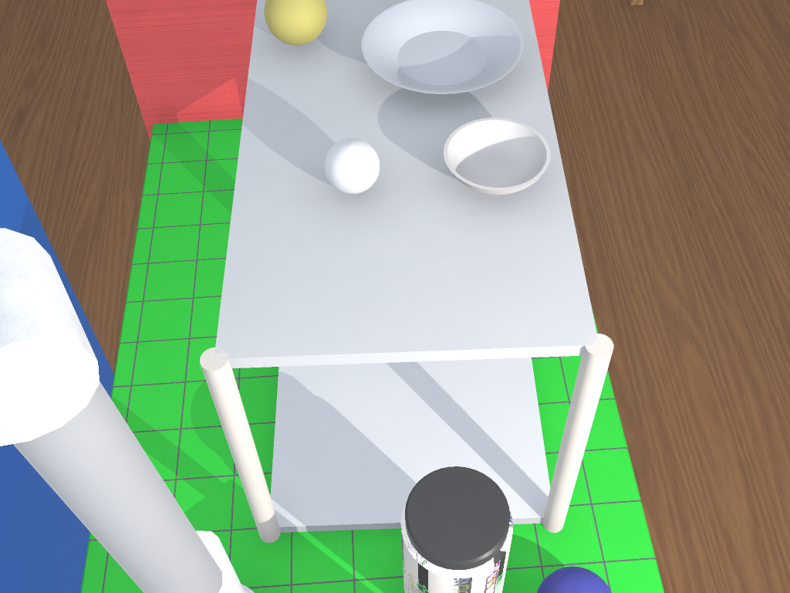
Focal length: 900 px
Query: Is the ball @ (352, 166) nearer the camera than the plate @ (442, 45) is?
Result: Yes.
Query: Q: distance between the plate @ (442, 45) and the jar @ (455, 533)? A rough figure will do.
Result: Roughly 43 cm.
Query: Work out which of the jar @ (455, 533) and the spot at (305, 7) is closer to the camera.
Result: The jar @ (455, 533).
Query: Depth of the spot at (551, 99) from the viewer? A rough figure will do.
Result: Roughly 248 cm.
Query: Measure the straight-line distance from the bowl @ (497, 155) to the ball @ (352, 166). A rough figure will do.
Result: Roughly 13 cm.
Query: What is the depth value of the spot at (248, 26)? A rough figure will do.
Result: Roughly 110 cm.
